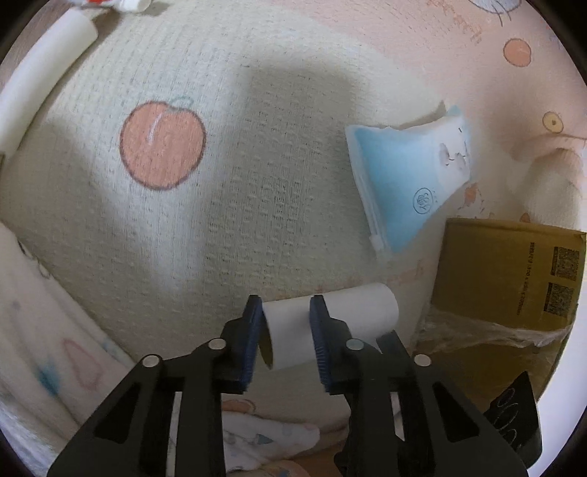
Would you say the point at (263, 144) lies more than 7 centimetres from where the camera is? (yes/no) yes
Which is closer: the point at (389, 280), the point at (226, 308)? point at (226, 308)
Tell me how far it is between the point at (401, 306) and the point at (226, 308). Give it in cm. 19.6
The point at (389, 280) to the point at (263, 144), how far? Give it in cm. 17.7
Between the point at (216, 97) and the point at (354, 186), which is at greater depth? point at (354, 186)
